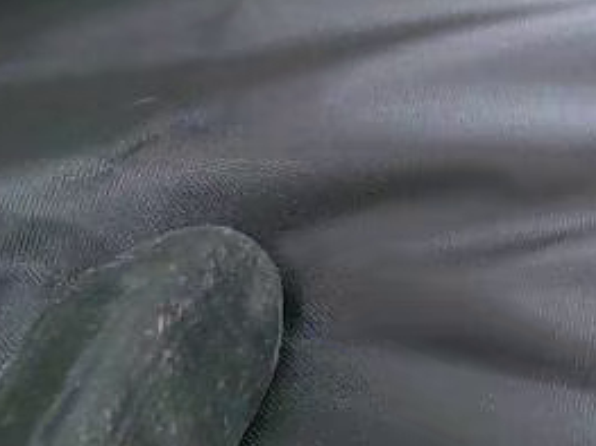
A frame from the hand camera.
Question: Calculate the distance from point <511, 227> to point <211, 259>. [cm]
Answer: 4.2

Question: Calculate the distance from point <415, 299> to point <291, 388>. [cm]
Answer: 1.8

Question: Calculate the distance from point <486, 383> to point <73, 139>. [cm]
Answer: 6.5

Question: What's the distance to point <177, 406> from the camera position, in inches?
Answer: 3.0

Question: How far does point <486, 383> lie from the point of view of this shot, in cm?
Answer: 10.2

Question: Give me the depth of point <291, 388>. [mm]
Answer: 103

